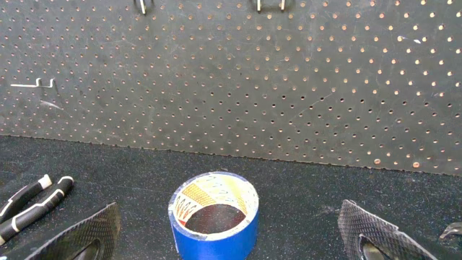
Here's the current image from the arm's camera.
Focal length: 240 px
- The pliers at (15, 220): which way does the dark pegboard at (318, 82) have to move to get there, right or left?
A. left
B. right
- A
- If the pliers at (15, 220) were picked up and set down at the tape roll at (214, 201), which way would it have moved across the image: left or right?
A. right
B. left
- A
- The dark pegboard at (318, 82) remains still. In the picture, must the tape roll at (214, 201) travel down or up to get to it?
A. down
B. up
- B
- which way vertically in the image should the gripper go to back away from the pliers at (15, 220), down or up?
A. down
B. up
- B
